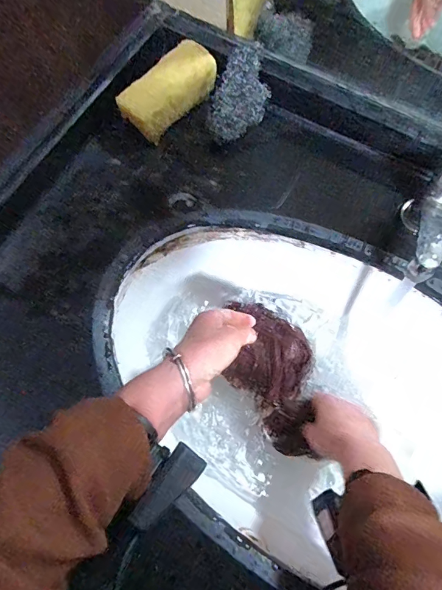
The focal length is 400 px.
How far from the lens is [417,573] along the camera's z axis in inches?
10.34

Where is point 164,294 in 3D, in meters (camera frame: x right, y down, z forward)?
(-0.075, 0.000, 0.523)

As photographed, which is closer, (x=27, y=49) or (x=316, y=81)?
(x=27, y=49)

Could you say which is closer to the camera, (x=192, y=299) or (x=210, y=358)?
(x=210, y=358)

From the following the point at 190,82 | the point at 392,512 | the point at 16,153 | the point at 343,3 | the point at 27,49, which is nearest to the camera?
the point at 392,512

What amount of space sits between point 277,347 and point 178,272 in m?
0.161

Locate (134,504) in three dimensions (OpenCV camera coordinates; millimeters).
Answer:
(-66, 159, 304)

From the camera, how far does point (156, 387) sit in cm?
32.6

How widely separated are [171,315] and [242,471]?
213 mm

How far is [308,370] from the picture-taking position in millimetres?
514

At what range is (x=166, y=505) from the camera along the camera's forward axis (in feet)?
1.028

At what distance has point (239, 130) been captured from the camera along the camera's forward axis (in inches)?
18.05

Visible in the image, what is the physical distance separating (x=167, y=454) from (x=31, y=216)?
1.017 ft

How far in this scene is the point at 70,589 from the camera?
0.264 meters

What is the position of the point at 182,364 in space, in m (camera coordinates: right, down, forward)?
(-0.033, 0.059, 0.338)

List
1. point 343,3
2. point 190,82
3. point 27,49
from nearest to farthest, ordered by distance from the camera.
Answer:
point 27,49
point 190,82
point 343,3

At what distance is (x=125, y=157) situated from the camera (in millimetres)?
481

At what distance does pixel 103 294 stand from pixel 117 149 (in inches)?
7.05

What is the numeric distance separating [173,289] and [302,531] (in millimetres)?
319

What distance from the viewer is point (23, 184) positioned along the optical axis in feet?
1.435

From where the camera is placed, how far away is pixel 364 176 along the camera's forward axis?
0.449m

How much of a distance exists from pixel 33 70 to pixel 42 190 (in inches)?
4.78

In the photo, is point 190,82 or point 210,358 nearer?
point 210,358
